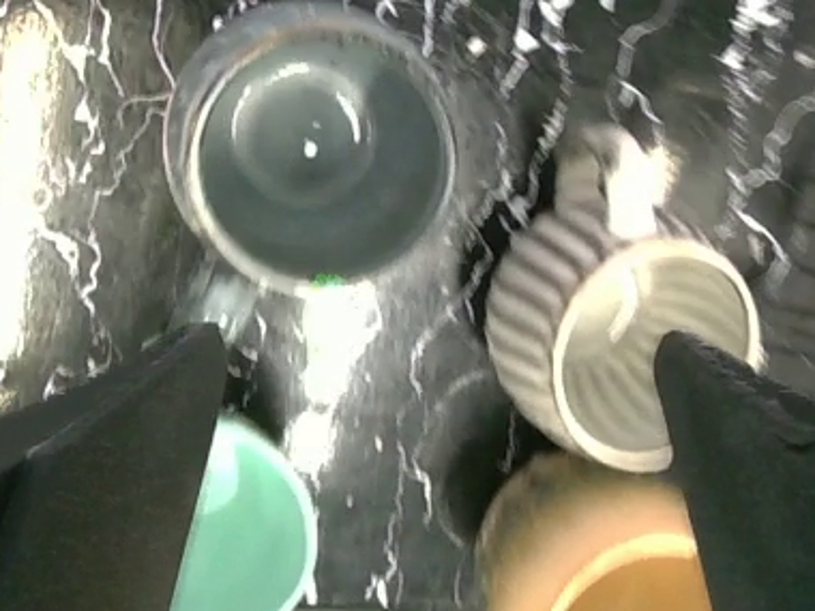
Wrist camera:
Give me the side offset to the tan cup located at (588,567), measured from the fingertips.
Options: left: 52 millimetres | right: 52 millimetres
right: 52 millimetres
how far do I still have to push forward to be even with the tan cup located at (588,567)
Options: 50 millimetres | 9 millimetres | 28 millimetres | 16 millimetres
28 millimetres
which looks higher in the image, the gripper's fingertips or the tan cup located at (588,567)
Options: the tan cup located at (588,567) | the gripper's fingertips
the gripper's fingertips
